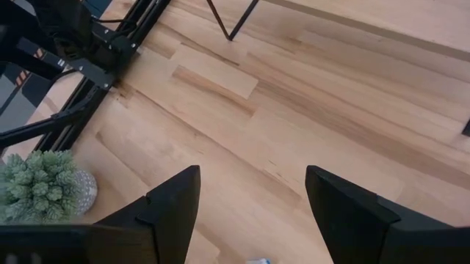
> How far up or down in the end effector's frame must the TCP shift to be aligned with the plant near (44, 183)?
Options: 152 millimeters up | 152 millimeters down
152 millimeters down
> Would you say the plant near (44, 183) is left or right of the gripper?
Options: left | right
left
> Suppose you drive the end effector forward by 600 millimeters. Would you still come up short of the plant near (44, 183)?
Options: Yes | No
No
